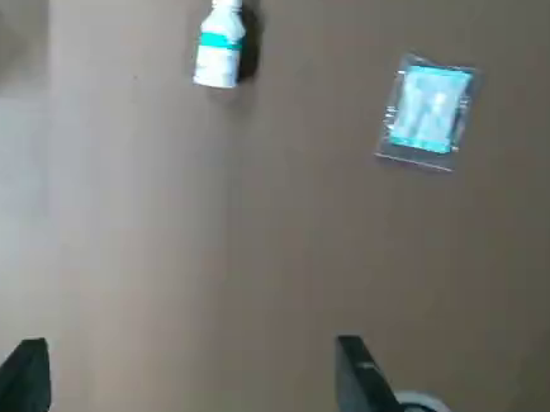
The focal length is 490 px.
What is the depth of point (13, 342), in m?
0.655
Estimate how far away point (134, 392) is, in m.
0.659
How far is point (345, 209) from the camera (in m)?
0.579
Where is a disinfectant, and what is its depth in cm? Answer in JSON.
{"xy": [223, 28], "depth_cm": 50.0}
